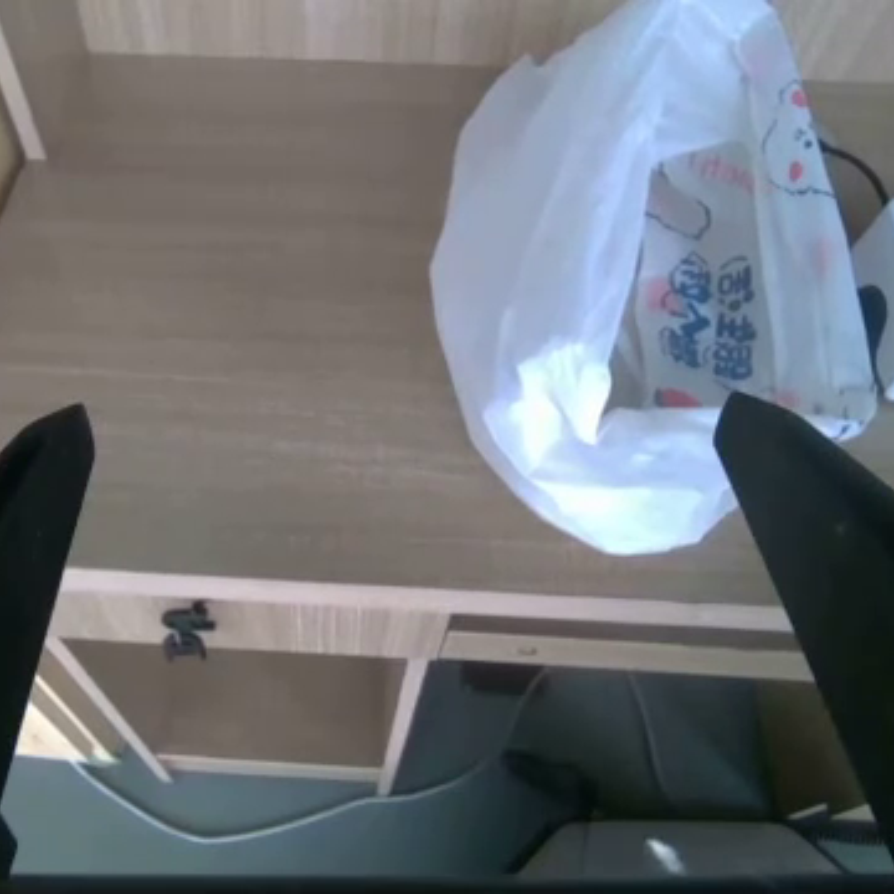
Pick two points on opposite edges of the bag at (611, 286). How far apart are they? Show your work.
Actual size ≈ 23.5 cm
Edge pixels: (441, 333), (841, 223)
Size in the image = √((841 - 441)² + (333 - 223)²) = 415 px
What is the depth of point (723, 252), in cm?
54.0
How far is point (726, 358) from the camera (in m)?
0.51
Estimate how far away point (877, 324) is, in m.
0.50
